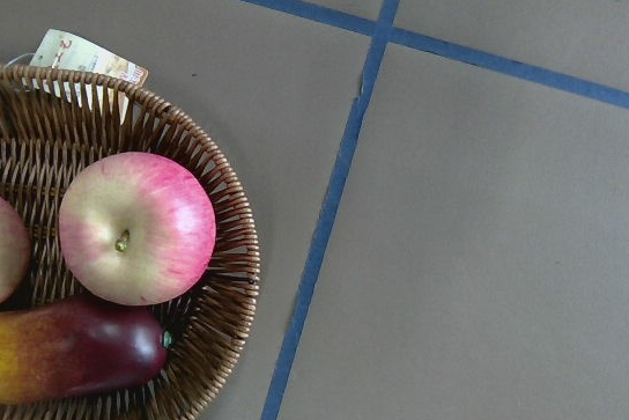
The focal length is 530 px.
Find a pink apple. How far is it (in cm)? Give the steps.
Pixel: (138, 222)
Edge pixels: (59, 228), (215, 228)
Apparent span = 215 - 59 = 156 px
Real span ≈ 7.9 cm
Distance = focal length × real span / apparent span = 530 × 7.9 / 156 = 26.8 cm
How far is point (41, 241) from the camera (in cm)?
33.9
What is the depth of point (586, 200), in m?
0.342
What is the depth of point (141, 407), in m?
0.322
